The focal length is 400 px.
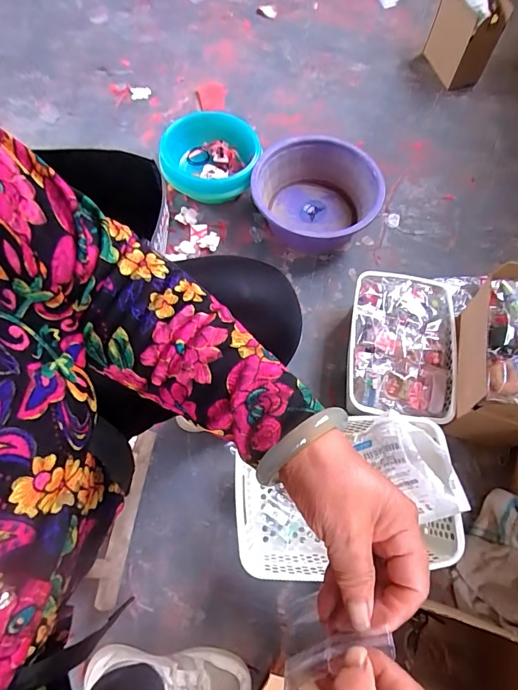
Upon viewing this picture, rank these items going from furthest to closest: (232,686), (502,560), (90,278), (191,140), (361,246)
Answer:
(191,140) → (361,246) → (502,560) → (232,686) → (90,278)

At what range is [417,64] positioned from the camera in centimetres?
121.4

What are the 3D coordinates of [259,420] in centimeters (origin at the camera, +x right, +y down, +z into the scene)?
(0.1, 4.9, 26.0)

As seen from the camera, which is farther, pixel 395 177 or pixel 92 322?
pixel 395 177

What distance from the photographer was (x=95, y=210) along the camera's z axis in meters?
0.298

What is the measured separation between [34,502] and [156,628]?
562 millimetres

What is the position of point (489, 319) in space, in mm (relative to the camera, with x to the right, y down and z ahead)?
(383, -42, 662)

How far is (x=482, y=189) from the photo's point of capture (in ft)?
3.321

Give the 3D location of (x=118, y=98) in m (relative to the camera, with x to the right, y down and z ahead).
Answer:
(-0.425, -0.745, 1.244)

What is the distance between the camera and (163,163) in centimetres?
94.7

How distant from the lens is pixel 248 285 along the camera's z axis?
1.199ft

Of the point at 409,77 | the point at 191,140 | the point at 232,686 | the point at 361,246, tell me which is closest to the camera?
the point at 232,686

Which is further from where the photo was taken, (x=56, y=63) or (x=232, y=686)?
(x=56, y=63)

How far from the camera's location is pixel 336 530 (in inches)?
8.78

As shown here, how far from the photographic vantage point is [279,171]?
3.281 ft

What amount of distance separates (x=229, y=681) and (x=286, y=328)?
0.565 meters

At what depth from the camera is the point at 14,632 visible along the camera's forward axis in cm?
21.9

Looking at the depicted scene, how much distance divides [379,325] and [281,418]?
564 millimetres

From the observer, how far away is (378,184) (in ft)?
2.948

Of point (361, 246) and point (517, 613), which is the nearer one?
point (517, 613)

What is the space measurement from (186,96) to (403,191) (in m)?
0.717

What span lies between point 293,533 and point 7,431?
49.3 cm

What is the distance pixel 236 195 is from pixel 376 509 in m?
0.855
